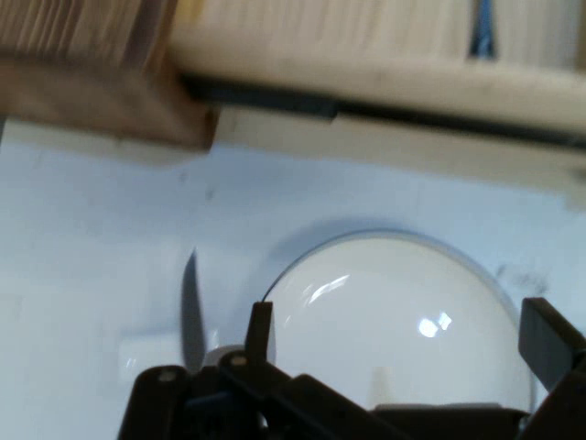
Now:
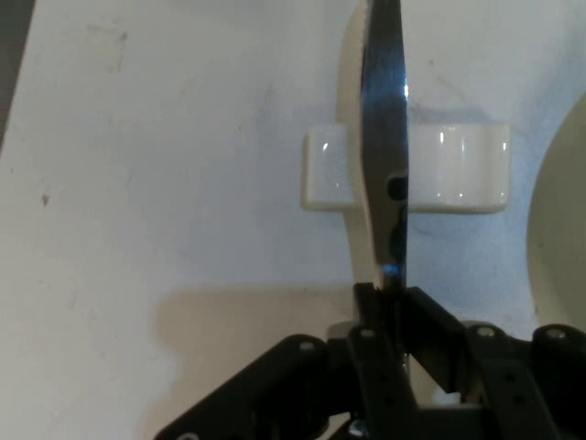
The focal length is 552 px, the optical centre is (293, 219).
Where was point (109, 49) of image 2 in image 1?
[4, 312]
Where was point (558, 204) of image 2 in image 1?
hidden
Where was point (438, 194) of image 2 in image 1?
hidden
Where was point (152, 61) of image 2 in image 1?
[29, 317]
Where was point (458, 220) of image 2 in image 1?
hidden
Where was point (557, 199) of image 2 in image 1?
hidden
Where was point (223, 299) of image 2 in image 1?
out of view
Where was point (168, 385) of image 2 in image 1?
out of view
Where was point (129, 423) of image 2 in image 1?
out of view
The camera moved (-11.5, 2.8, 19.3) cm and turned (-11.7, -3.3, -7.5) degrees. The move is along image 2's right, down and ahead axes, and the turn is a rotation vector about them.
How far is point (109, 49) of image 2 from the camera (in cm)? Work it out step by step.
Match in image 1: (4, 312)
Lens distortion: small
Corrected for the turn = (4, 312) rotated by (11.7, 3.3, 7.5) degrees = (43, 163)
Shift in y = 163 - 49 = 114 px
Pixels from centre = 163 - 219 = -56 px
Depth = (focal length * move down - pixels from centre * move ahead) / shift = (552 * 2.8 - (-56) * 19.3) / 114 = (1545.6 - (-1080.8)) / 114 = 2626.4 / 114 = 23.0 cm
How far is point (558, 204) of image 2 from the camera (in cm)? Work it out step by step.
Match in image 1: hidden, so can't triangulate
Estimated depth ~ 20.9 cm
